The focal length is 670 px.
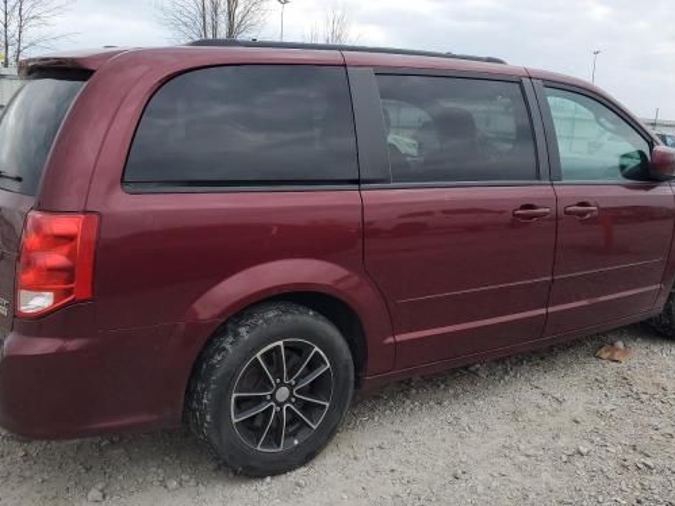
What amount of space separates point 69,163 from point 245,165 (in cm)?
65

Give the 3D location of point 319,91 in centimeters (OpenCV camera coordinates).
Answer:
(-8, -69, 285)

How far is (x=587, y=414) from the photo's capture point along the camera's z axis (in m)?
3.51

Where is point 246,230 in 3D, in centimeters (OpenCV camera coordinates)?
(-35, -9, 256)

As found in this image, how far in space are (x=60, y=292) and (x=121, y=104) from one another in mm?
704

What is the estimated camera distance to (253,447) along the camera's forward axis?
2.76m

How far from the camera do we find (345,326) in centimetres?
300

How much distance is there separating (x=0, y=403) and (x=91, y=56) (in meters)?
1.33

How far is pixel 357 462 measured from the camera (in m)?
3.00

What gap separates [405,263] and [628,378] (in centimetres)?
188

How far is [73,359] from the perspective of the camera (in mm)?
2324

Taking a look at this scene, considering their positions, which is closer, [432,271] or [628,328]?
[432,271]

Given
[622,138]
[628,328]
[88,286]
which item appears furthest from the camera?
[628,328]

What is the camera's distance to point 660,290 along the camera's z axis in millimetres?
4254

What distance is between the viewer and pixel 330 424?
295cm

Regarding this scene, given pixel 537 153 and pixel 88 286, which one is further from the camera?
pixel 537 153

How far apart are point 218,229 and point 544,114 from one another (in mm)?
1997

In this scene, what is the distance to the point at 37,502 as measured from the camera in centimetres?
267

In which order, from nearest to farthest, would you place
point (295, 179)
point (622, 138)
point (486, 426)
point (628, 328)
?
1. point (295, 179)
2. point (486, 426)
3. point (622, 138)
4. point (628, 328)

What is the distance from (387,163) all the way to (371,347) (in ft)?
2.73

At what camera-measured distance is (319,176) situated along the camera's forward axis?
279 cm

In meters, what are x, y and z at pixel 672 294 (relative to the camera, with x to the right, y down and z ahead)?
(2.22, 0.27, 4.41)

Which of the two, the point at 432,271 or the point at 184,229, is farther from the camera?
the point at 432,271
